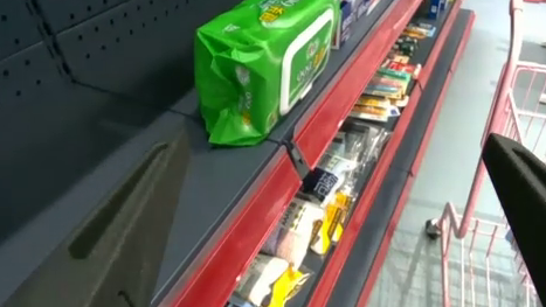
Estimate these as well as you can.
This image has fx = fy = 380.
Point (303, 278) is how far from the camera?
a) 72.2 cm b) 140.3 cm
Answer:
a
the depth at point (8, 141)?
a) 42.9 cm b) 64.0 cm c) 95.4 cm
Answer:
a
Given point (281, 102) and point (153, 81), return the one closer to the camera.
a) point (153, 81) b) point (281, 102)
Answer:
b
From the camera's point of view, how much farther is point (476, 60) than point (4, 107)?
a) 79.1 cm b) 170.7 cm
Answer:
b
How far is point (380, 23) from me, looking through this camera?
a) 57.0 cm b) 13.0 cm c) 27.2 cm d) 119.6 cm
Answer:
a
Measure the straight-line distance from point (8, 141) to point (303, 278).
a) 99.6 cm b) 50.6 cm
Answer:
b
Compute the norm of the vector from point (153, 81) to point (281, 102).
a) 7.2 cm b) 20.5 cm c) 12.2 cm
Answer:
b
